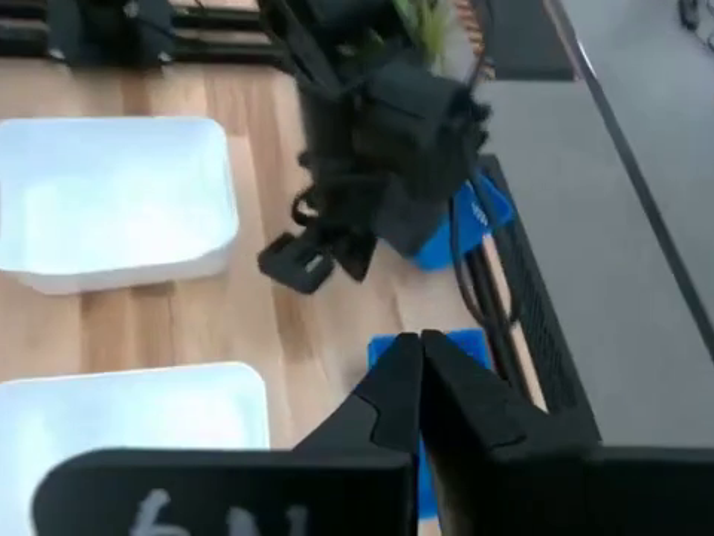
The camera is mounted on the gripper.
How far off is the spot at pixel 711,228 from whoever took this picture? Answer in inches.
~78.5 inches
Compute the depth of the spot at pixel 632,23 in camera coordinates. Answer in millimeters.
~2538 millimeters
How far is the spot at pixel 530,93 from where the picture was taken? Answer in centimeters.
~209.9 centimeters
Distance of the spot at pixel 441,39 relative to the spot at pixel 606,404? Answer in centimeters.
~142.4 centimeters
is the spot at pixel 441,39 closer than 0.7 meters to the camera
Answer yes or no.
Yes
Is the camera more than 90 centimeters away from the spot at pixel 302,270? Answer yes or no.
No
